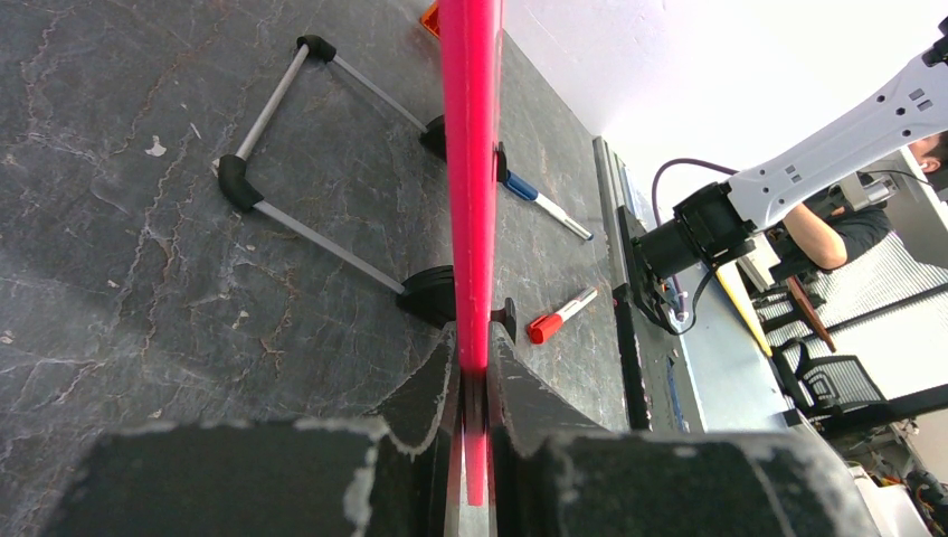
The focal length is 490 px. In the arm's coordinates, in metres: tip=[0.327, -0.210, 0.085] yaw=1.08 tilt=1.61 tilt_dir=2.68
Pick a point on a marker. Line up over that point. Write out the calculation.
Marker: pixel (514, 184)
Spot straight below the gripper: (336, 417)
Offset right in the image ≈ 0.123 m
Offset up in the image ≈ 0.258 m
Image right, in the arm's axes = (cos(yaw), sin(yaw)) = (cos(1.08), sin(1.08)) = (0.471, 0.882)
Image up, in the arm's axes = (-sin(yaw), cos(yaw)) = (-0.882, 0.471)
Move = offset right · image right + offset up · image up = 0.123 · (0.471, 0.882) + 0.258 · (-0.882, 0.471) = (-0.170, 0.230) m
New position = tip + move = (0.327, -0.210) + (-0.170, 0.230) = (0.157, 0.020) m
Distance to move = √((-0.170)² + 0.230²) = 0.286 m
Lined up before the move (within 0.02 m)? 0.286 ≥ 0.02, so no
